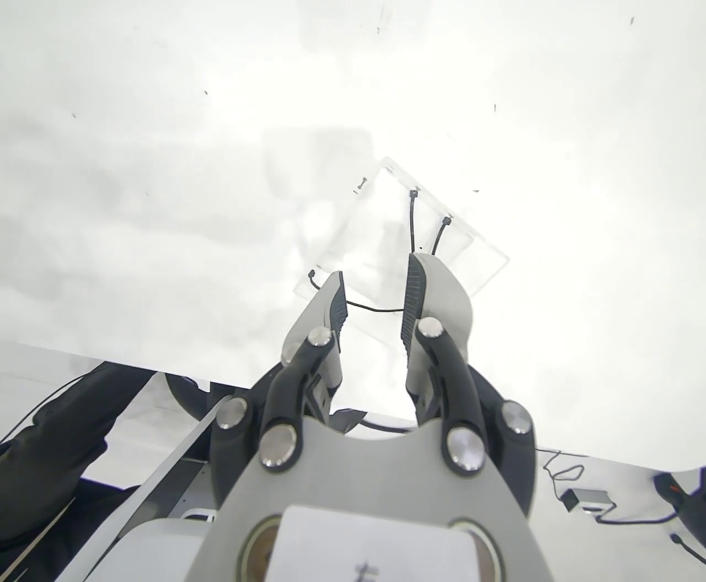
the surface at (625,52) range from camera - 14 centimeters
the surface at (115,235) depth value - 17 centimeters
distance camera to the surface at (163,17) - 13 centimeters
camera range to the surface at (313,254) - 18 centimeters
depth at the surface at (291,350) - 8 centimeters
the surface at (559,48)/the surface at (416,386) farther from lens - the surface at (559,48)
